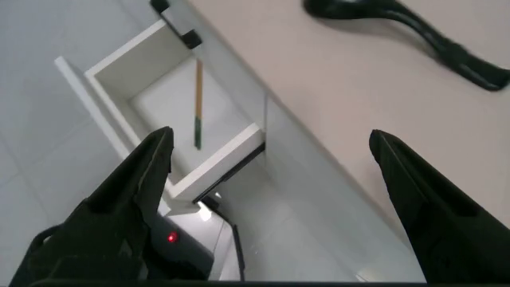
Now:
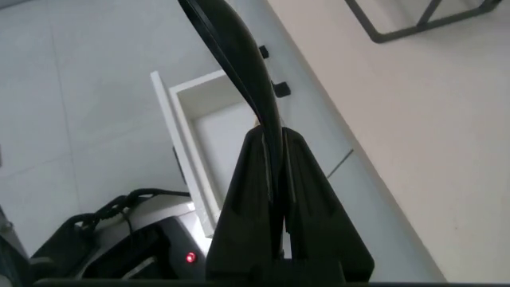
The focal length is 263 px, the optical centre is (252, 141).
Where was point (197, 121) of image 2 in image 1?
[133, 100]
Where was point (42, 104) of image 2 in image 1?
out of view
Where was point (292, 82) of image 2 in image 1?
[198, 30]
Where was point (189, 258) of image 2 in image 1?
[170, 238]
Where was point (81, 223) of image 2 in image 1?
[50, 236]
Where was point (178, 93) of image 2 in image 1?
[96, 75]
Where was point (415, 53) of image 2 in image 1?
out of view
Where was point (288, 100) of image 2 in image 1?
[204, 50]
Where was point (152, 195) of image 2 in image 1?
hidden
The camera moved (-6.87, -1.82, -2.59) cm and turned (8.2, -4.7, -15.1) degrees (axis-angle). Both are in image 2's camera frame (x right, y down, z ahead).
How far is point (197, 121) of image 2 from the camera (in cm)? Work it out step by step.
In image 1: (133, 100)
Lens distortion: small
With the camera's turn undone = (133, 100) rotated by (-8.2, 4.7, 15.1) degrees = (169, 113)
Disparity in x = 169 - 197 = -28 px
Pixels from centre = 169 - 252 = -83 px
Depth = (focal length · move right - pixels from centre · move ahead) / disparity = (263 · (-6.87) - (-83) · (-2.59)) / (-28) = (-1806.81 - 214.97) / (-28) = -2021.78 / (-28) = 72.2 cm
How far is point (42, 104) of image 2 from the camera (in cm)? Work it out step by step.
In image 1: out of view, so can't triangulate
Depth by eye ≈ 125.4 cm
